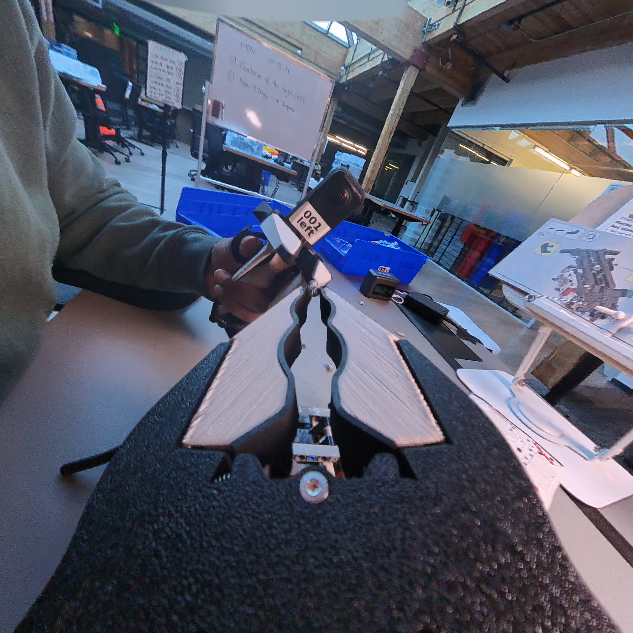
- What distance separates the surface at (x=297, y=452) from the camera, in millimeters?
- 174 millimeters
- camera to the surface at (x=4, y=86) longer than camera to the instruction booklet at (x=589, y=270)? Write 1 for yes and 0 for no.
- 0
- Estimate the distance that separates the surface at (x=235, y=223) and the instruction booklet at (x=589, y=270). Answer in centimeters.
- 69.5 centimeters
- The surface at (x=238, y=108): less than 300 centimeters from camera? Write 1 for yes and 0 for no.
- 1
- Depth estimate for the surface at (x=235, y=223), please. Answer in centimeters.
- 69.1 centimeters
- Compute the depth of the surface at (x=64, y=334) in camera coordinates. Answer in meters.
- 0.277 meters
